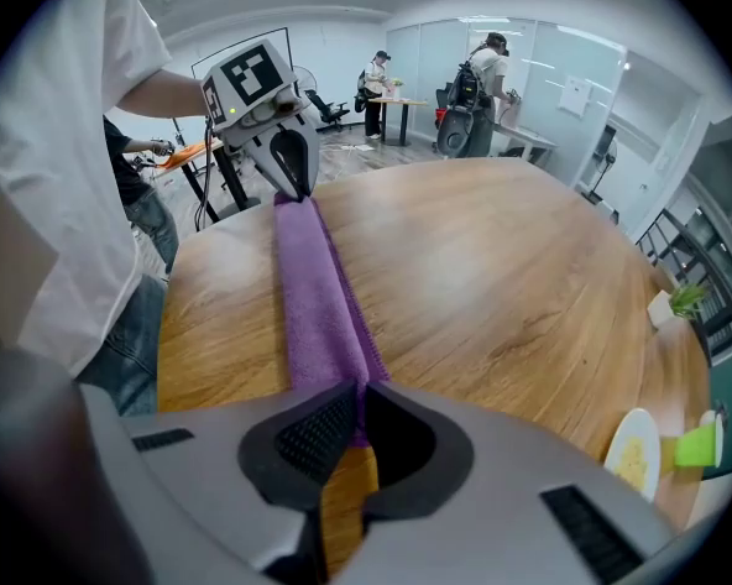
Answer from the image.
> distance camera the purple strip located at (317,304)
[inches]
5.8 inches
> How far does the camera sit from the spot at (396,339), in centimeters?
14.2 centimeters
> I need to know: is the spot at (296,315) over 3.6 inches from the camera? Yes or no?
yes
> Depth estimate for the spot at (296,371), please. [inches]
5.2 inches
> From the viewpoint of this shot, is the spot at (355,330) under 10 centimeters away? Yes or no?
no
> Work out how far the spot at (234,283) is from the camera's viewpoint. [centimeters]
17.9 centimeters
